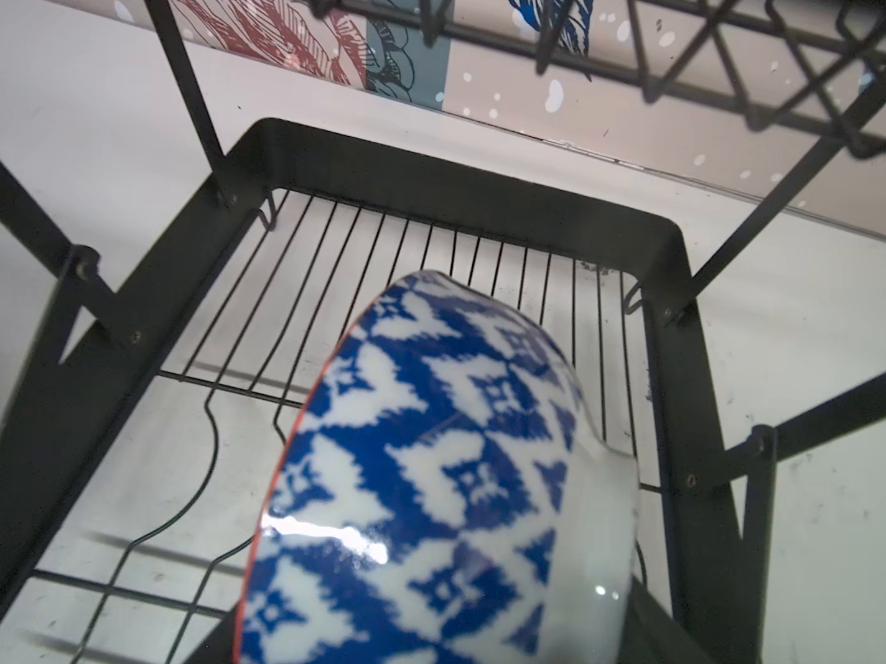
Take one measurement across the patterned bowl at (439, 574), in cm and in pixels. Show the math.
Actual span ≈ 6.4 cm
Edges: (272, 481), (634, 530)
Span in the image = √((634 − 272)² + (530 − 481)²) = 365 px
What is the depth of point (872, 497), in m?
0.267
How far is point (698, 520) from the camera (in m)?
0.193
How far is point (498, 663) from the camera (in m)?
0.065
